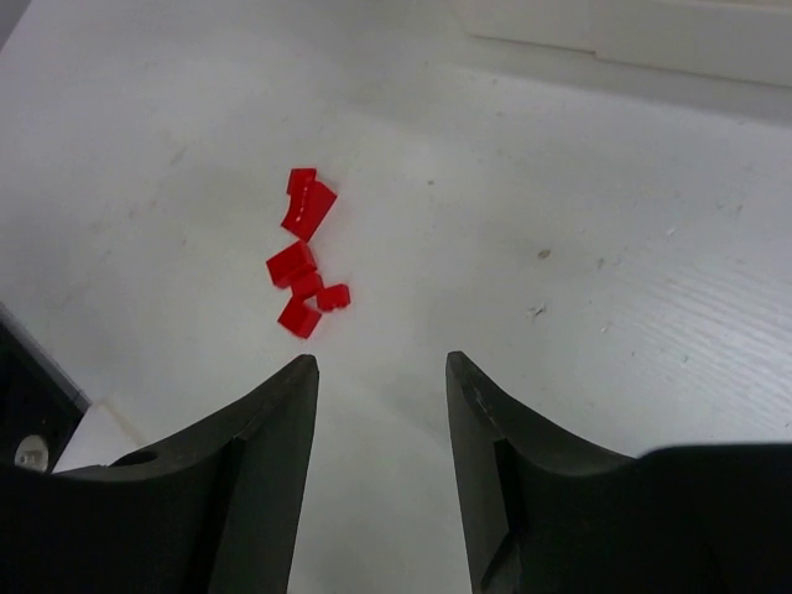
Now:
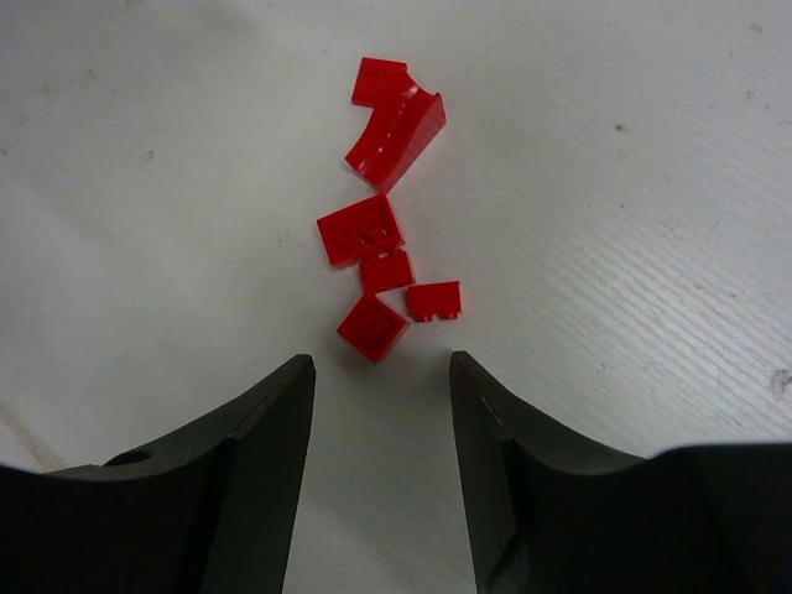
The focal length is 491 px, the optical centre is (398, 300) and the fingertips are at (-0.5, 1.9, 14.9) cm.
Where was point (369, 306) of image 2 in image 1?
[297, 306]
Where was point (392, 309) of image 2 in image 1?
[311, 307]
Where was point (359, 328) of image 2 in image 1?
[291, 319]
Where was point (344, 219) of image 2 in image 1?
[280, 258]
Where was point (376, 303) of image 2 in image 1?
[302, 304]
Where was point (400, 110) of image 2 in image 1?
[304, 195]
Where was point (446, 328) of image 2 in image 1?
[343, 313]
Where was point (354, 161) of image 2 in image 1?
[286, 225]
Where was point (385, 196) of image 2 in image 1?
[306, 243]
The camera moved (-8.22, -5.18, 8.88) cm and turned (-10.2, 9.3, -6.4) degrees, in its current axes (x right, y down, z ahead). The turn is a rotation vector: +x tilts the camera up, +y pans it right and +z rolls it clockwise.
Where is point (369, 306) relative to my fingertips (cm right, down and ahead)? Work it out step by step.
In image 1: (297, 306)
Lens distortion: small
Without the rotation = (297, 306) rotated by (10.2, -9.3, 6.4) degrees = (213, 199)
Disparity in x = 213 - 369 = -156 px
Pixels from centre = 213 - 398 = -185 px
Depth = (focal length × move right - pixels from centre × move ahead) / disparity = (491 × (-8.22) - (-185) × 8.88) / (-156) = (-4036.02 - (-1642.8)) / (-156) = -2393.22 / (-156) = 15.3 cm
Right of the camera = (x - centre x) × depth / focal length = (369 - 398) × 15.3 / 491 = -0.9 cm
Down from the camera = (y - centre y) × depth / focal length = (306 - 300) × 15.3 / 491 = 0.2 cm
Offset = (right, down, depth) - fingertips = (-0.9, 0.2, 15.3) - (-0.5, 1.9, 14.9) = (-0.4, -1.7, 0.4) cm
If I closed now, would that point be between the fingertips? no
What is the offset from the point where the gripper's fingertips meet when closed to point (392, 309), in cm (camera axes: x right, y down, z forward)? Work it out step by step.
In image 1: (311, 307)
Lens distortion: small
Without the rotation = (311, 307) rotated by (10.2, -9.3, 6.4) degrees = (228, 202)
Disparity in x = 228 - 392 = -164 px
Pixels from centre = 228 - 398 = -170 px
Depth = (focal length × move right - pixels from centre × move ahead) / disparity = (491 × (-8.22) - (-170) × 8.88) / (-164) = (-4036.02 - (-1509.6)) / (-164) = -2526.42 / (-164) = 15.4 cm
Right of the camera = (x - centre x) × depth / focal length = (392 - 398) × 15.4 / 491 = -0.2 cm
Down from the camera = (y - centre y) × depth / focal length = (309 - 300) × 15.4 / 491 = 0.3 cm
Offset = (right, down, depth) - fingertips = (-0.2, 0.3, 15.4) - (-0.5, 1.9, 14.9) = (0.3, -1.6, 0.5) cm
If I closed now, would that point be between the fingertips? no
